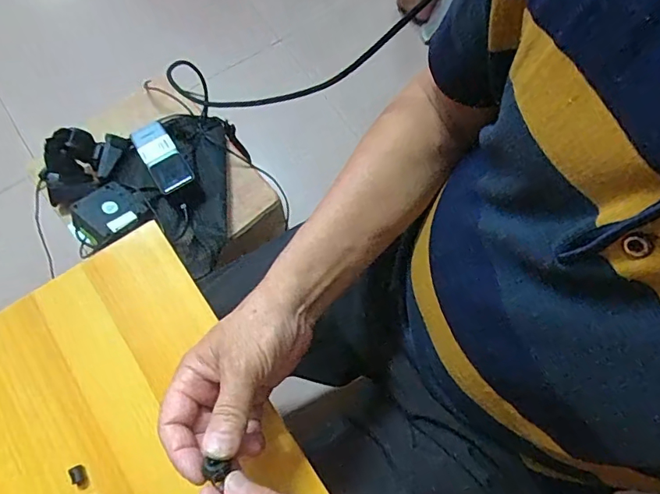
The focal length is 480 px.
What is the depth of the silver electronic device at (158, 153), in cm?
73.2
